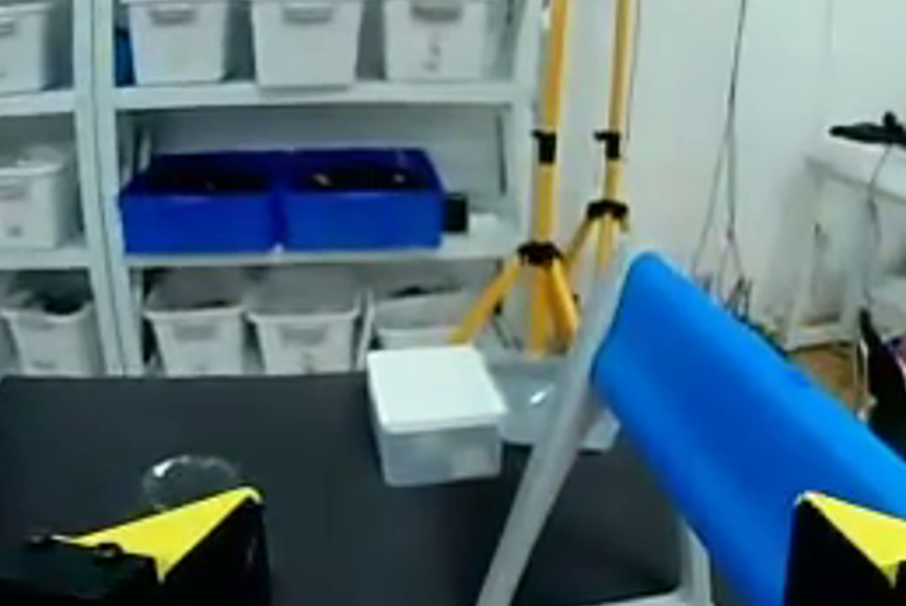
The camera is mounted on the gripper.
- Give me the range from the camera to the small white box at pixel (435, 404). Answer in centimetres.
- 59.6 centimetres.
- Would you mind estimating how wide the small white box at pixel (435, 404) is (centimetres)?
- 10.2 centimetres.
